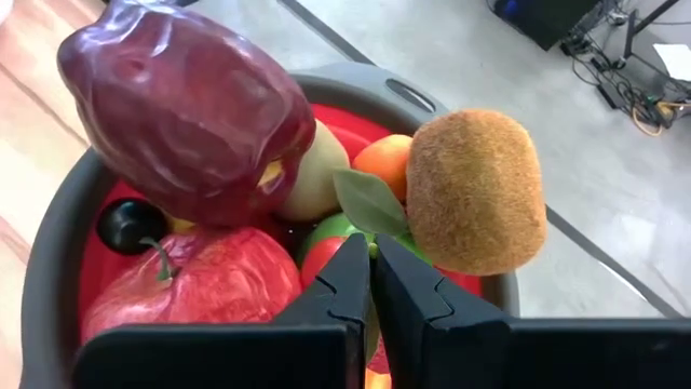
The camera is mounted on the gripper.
camera range to the red bowl at (65,205)	13 centimetres
camera proximity the point at (36,215) vs the point at (645,66)	the point at (36,215)
lens-to-point at (76,284) distance	13 centimetres
